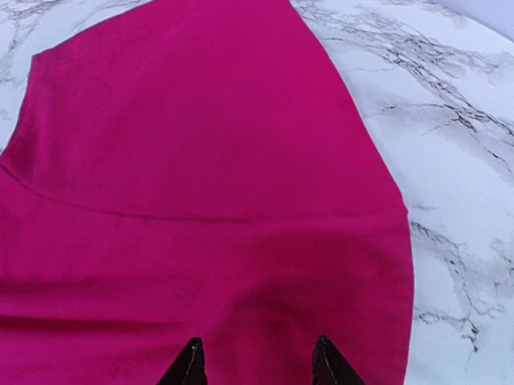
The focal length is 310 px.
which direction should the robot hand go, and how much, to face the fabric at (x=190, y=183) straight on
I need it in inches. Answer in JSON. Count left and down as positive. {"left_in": 1.2, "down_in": -1.4}
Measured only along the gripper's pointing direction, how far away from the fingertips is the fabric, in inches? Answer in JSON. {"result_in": 2.4}
